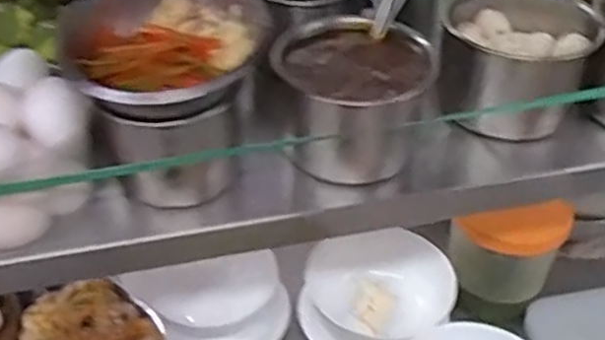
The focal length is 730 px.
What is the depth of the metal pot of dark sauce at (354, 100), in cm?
59.8
